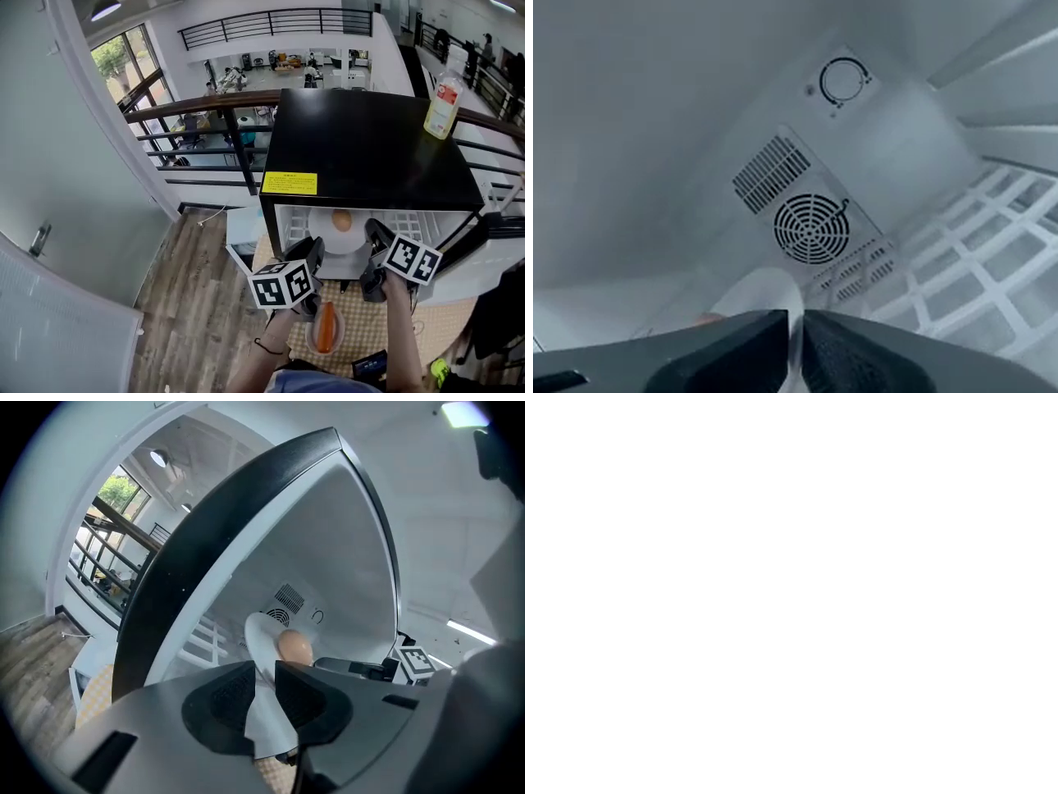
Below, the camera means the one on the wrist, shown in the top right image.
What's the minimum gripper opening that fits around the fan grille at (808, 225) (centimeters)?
8.4
